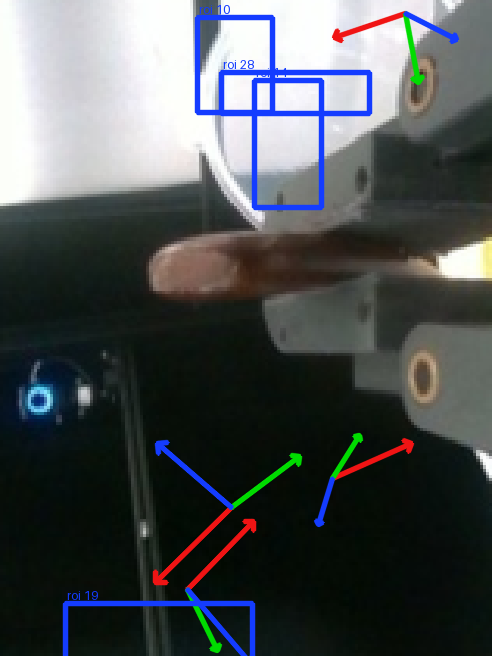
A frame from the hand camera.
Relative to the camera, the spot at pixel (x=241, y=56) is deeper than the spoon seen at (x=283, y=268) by 22.5 cm.
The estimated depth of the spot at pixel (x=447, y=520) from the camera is 137.3 cm.
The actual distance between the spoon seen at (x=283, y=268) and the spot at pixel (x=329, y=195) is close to 1.1 cm.
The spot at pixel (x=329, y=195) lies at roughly 8.7 cm from the camera.
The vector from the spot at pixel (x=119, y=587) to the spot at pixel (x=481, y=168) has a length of 128.6 cm.
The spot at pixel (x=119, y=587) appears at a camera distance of 123.3 cm.
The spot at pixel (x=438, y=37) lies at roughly 6.8 cm from the camera.
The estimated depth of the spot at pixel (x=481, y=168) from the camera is 7.8 cm.
